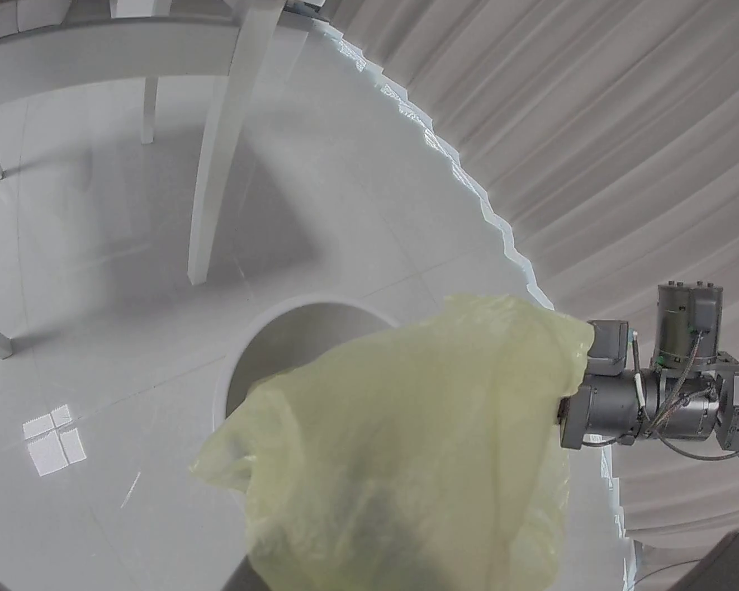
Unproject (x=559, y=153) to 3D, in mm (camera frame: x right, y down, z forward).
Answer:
(743, -543, 963)

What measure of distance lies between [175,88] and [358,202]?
611 millimetres

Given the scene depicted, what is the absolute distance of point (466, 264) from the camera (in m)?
0.933

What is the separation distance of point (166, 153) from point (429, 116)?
1.222 meters

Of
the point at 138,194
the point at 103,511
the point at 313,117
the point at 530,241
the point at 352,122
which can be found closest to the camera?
the point at 103,511

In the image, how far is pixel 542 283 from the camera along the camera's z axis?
1.142 meters

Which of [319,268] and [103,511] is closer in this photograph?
[103,511]

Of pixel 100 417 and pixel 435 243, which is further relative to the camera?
pixel 435 243

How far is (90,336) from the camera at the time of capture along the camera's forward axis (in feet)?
0.987

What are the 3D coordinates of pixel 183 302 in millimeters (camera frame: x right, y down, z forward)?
(-297, 9, 406)

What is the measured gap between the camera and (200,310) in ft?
1.372

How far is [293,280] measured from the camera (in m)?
0.543

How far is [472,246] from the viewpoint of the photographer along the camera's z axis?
100.7 centimetres

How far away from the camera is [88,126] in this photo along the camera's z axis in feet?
1.323

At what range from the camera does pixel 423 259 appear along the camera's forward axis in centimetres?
80.2

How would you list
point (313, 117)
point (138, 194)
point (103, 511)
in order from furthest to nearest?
1. point (313, 117)
2. point (138, 194)
3. point (103, 511)

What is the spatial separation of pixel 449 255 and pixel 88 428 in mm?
942

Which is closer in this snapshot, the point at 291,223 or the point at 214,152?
the point at 214,152

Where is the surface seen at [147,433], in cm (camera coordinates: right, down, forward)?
(-30.0, 18.9, 30.0)

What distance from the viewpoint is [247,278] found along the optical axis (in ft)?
1.603

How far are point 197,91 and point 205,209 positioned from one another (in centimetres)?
63.9

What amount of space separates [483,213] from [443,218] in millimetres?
352

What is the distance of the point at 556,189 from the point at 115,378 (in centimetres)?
146.1
